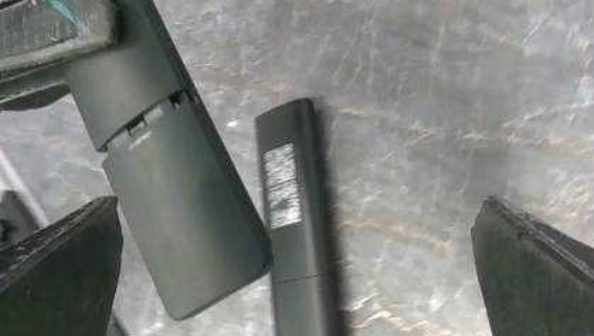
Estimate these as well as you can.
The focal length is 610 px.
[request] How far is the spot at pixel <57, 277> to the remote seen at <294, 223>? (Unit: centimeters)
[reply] 20cm
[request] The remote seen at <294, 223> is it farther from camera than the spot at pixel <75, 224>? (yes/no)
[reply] yes
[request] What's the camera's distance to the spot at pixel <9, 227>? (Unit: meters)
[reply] 0.54m
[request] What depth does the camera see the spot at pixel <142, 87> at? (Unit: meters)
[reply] 0.19m
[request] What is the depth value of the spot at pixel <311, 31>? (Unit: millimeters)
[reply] 333mm
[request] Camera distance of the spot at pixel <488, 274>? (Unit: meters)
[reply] 0.14m
